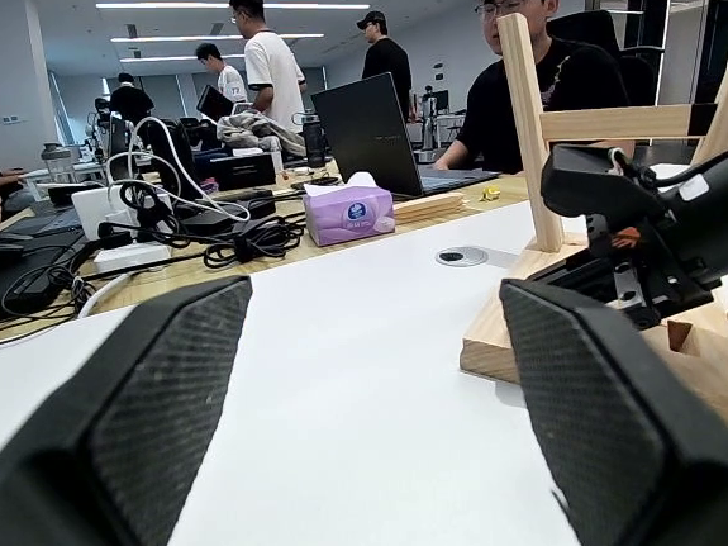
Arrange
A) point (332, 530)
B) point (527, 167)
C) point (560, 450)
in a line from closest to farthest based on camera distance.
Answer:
point (560, 450)
point (332, 530)
point (527, 167)

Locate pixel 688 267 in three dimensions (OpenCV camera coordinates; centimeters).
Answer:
(14.9, -0.2, 17.2)

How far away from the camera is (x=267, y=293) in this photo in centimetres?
41.9

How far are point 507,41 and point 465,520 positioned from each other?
367 mm

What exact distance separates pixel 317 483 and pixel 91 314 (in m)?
0.373

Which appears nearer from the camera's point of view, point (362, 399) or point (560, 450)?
point (560, 450)

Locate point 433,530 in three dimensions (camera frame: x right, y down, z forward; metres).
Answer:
(0.029, 0.108, 0.159)

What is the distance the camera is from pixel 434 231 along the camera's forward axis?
0.578 m

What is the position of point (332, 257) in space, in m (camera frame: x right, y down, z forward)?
(-0.042, -0.021, 0.510)

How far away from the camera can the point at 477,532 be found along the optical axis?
15.7 cm

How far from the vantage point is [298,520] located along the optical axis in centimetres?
16.7

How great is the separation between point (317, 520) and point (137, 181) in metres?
0.575

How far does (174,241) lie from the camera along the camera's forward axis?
0.604 metres

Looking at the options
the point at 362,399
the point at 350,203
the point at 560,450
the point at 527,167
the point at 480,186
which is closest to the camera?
the point at 560,450

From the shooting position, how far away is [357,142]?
0.885 metres

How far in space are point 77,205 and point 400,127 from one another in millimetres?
558

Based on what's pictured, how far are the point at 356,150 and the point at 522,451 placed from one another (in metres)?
0.815

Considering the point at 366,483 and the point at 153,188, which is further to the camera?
the point at 153,188

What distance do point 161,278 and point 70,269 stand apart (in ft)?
0.419

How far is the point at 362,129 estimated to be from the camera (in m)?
0.846

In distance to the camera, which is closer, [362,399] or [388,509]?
[388,509]

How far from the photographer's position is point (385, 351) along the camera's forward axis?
28.8 cm

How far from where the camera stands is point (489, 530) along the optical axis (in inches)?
6.17
